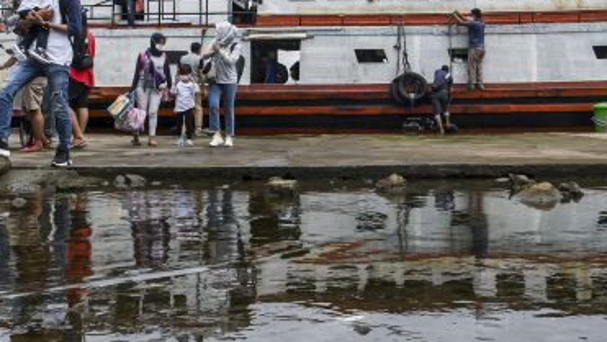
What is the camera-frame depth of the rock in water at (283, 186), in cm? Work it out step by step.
Edges: (265, 184), (298, 186)
Physical span across the view ≈ 27.9 cm
Apparent span = √((298 - 265)² + (186 - 184)²) = 33 px
Focal length ≈ 760 px
Distance from the camera = focal length · physical span / apparent span = 760 · 27.9 / 33 = 642.5 cm
